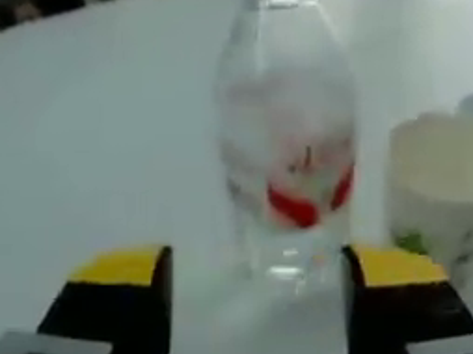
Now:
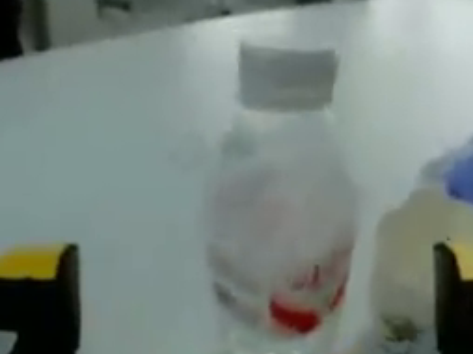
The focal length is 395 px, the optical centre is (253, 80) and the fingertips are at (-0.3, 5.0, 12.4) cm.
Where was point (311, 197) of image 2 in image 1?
[306, 82]
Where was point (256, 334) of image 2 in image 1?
[261, 228]
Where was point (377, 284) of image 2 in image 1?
[391, 198]
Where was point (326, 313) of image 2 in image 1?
[328, 209]
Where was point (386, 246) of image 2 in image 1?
[400, 160]
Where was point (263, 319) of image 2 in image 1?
[264, 207]
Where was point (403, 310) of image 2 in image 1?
[414, 223]
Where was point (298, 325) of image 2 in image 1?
[298, 217]
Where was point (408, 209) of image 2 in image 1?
[424, 125]
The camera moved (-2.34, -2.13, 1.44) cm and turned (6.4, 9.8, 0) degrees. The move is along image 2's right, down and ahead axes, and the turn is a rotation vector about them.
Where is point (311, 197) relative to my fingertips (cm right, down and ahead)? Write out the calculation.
Match in image 1: (306, 82)
Lens distortion: small
Corrected for the turn = (306, 82) rotated by (-6.4, -9.8, 0) degrees = (238, 126)
Disparity in x = 238 - 311 = -73 px
Pixels from centre = 238 - 253 = -15 px
Depth = (focal length * move right - pixels from centre * move ahead) / disparity = (395 * (-2.34) - (-15) * 1.44) / (-73) = (-924.3 - (-21.6)) / (-73) = -902.7 / (-73) = 12.4 cm
Right of the camera = (x - centre x) * depth / focal length = (311 - 253) * 12.4 / 395 = 1.8 cm
Down from the camera = (y - centre y) * depth / focal length = (197 - 80) * 12.4 / 395 = 3.7 cm
Offset = (right, down, depth) - fingertips = (1.8, 3.7, 12.4) - (-0.3, 5.0, 12.4) = (2.1, -1.3, 0.0) cm
Between the fingers? maybe
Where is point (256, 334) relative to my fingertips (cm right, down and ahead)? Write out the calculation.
Match in image 1: (261, 228)
Lens distortion: large, but it mostly cancels out here
Corrected for the turn = (261, 228) rotated by (-6.4, -9.8, 0) degrees = (192, 283)
Disparity in x = 192 - 256 = -64 px
Pixels from centre = 192 - 253 = -61 px
Depth = (focal length * move right - pixels from centre * move ahead) / disparity = (395 * (-2.34) - (-61) * 1.44) / (-64) = (-924.3 - (-87.84)) / (-64) = -836.46 / (-64) = 13.1 cm
Right of the camera: about 0.1 cm
Down from the camera: about 9.9 cm
Offset = (right, down, depth) - fingertips = (0.1, 9.9, 13.1) - (-0.3, 5.0, 12.4) = (0.4, 4.9, 0.7) cm
Between the fingers? no
